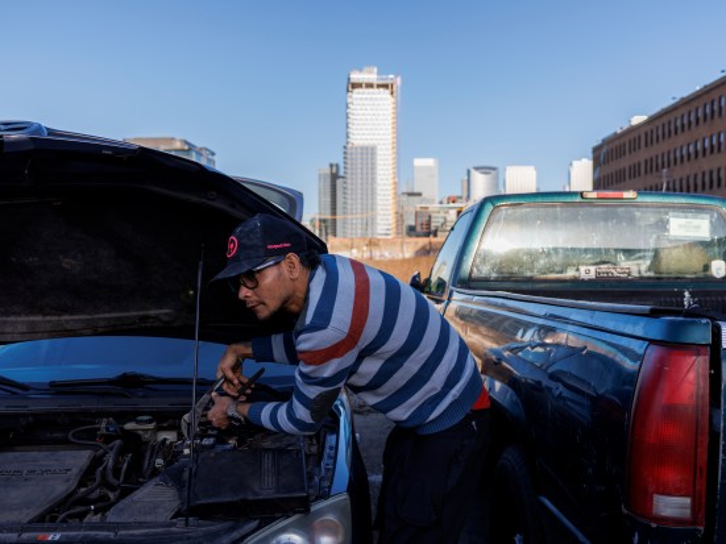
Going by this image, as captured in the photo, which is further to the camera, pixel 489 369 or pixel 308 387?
pixel 489 369

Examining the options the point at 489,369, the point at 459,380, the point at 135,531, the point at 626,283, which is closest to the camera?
the point at 135,531

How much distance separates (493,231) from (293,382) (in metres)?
1.91

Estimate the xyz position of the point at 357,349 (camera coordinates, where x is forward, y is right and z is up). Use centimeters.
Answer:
(234, -2, -28)

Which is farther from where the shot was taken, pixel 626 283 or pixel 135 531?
pixel 626 283

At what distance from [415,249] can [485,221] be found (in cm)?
5128

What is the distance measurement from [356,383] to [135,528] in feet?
3.01

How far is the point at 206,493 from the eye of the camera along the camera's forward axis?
86.9 inches

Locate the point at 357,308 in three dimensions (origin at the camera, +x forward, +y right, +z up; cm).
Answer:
(230, -2, -13)

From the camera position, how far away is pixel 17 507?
2388mm

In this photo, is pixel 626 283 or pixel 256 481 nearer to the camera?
pixel 256 481

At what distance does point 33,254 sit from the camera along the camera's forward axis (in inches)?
128

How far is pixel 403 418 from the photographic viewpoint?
2565mm

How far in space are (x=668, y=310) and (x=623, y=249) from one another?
282 centimetres

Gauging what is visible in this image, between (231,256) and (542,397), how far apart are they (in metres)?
1.32

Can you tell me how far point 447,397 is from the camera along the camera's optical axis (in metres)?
2.56

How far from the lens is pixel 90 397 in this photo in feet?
10.2

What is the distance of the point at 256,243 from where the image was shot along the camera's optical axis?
7.37ft

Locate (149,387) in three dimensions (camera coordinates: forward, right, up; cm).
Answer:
(325, -106, -57)

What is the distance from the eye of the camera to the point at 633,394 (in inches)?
74.6

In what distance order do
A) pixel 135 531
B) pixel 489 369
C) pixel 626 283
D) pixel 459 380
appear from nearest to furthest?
pixel 135 531 → pixel 459 380 → pixel 489 369 → pixel 626 283

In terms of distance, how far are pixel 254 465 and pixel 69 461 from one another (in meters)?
0.95

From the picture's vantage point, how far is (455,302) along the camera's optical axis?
4.32 m
